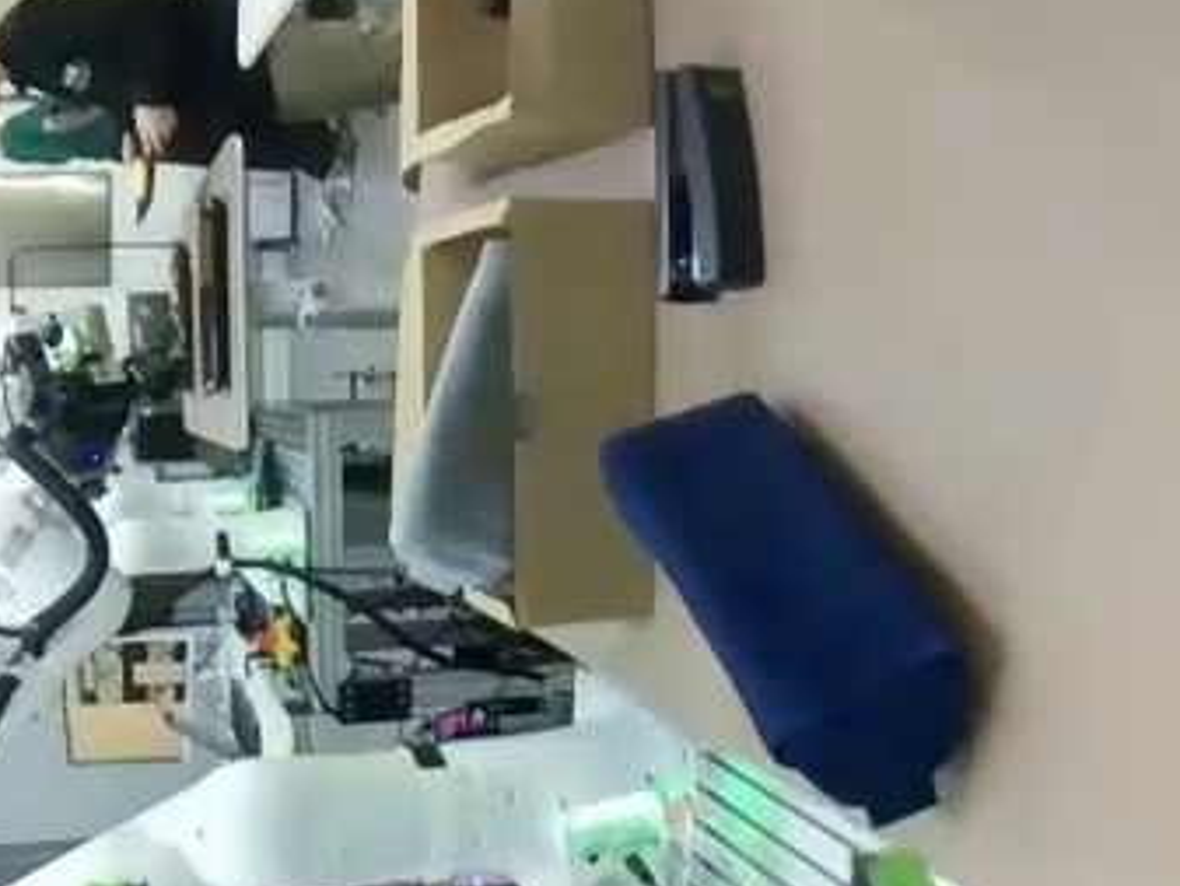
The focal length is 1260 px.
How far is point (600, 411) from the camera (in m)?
0.688
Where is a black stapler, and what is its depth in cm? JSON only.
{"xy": [705, 155], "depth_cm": 56.9}
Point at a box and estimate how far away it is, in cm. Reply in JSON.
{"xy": [582, 260], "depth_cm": 67.1}
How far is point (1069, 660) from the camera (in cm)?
39.8
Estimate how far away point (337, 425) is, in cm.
256.2
